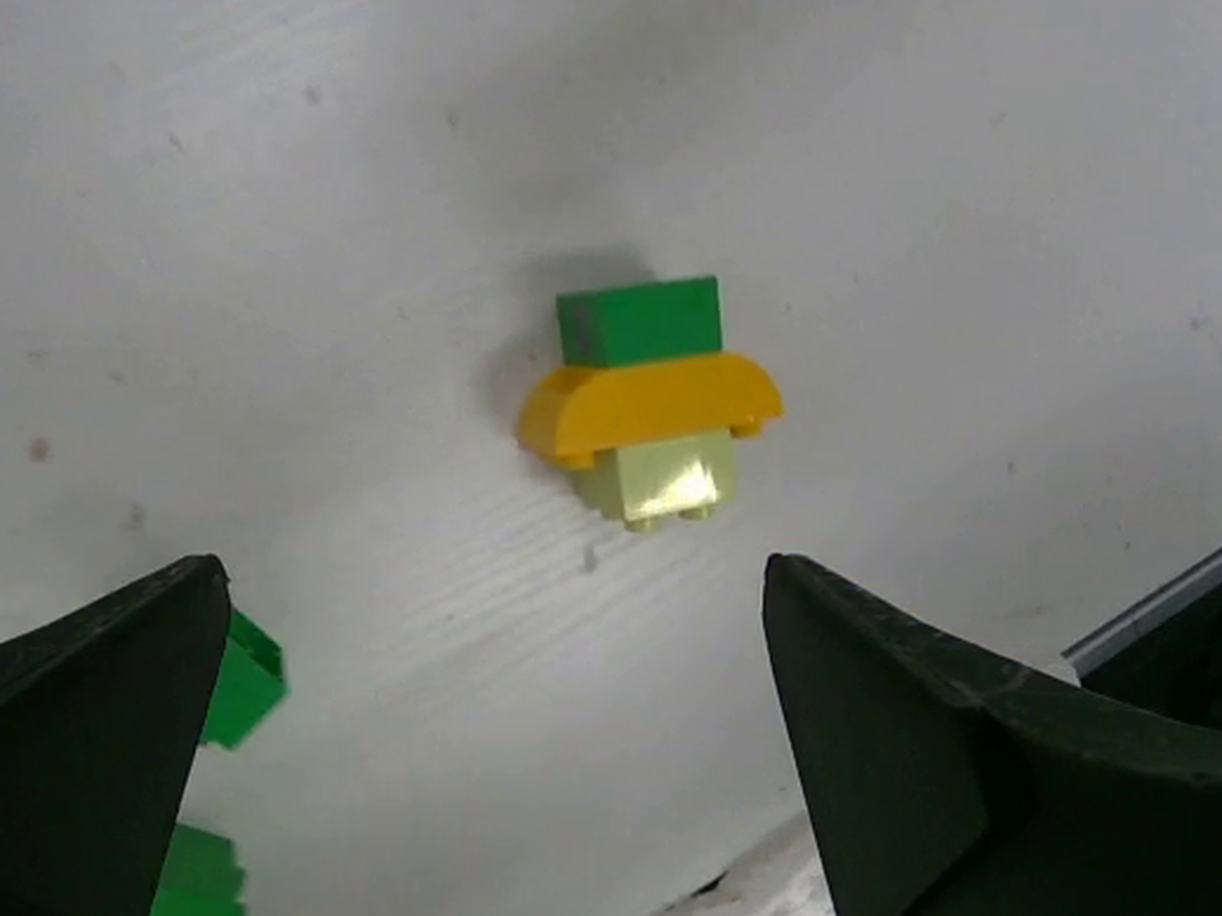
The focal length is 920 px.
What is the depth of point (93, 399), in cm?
21.8
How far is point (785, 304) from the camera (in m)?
0.27
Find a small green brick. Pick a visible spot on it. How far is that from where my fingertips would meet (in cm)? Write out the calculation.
Where the fingertips would meet: at (488, 575), depth: about 14.9 cm
Small green brick: at (646, 321), depth: about 22.2 cm
Forward = object depth - fingertip depth = 22.2 - 14.9 = 7.3 cm
Right of the fingertips: about 3.5 cm
Down from the fingertips: about -5.3 cm
Straight-line distance = sqrt(forward^2 + right^2 + down^2) = sqrt(7.3^2 + 3.5^2 + (-5.3)^2) = 9.7 cm
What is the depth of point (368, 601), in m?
0.24
